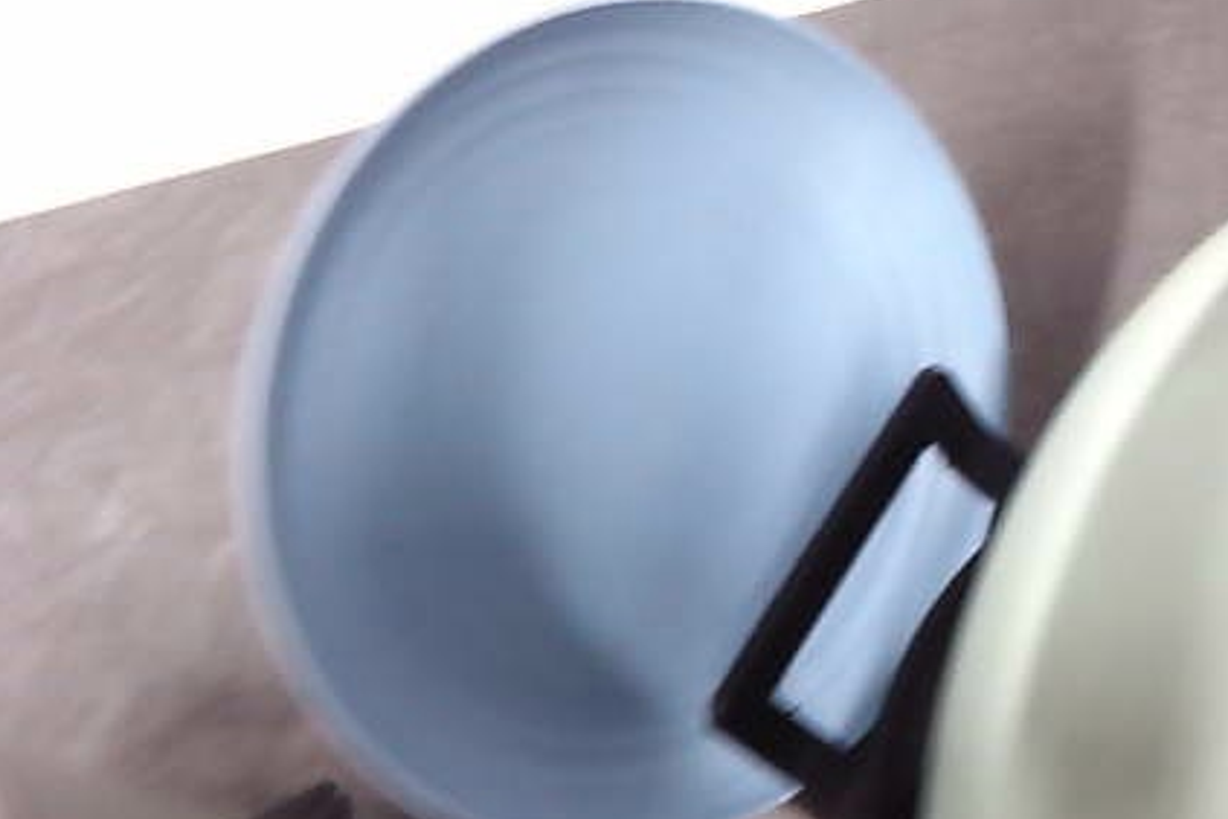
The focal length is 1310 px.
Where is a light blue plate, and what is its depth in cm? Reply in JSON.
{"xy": [596, 320], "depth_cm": 32.0}
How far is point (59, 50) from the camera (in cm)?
62.3
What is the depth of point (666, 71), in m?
0.304
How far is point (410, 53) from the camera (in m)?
0.596
